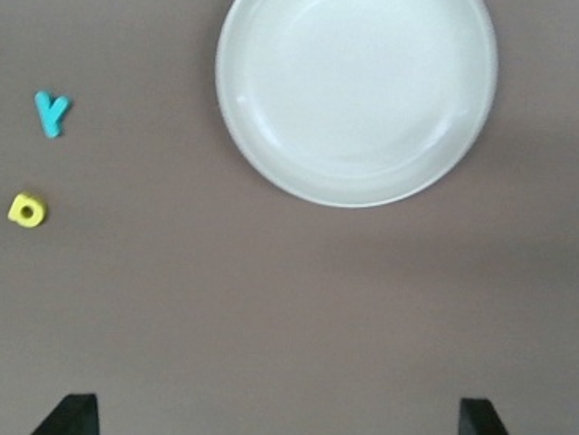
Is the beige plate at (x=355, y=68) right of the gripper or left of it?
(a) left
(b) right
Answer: (b)
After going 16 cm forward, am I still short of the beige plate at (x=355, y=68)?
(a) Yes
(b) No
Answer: (a)
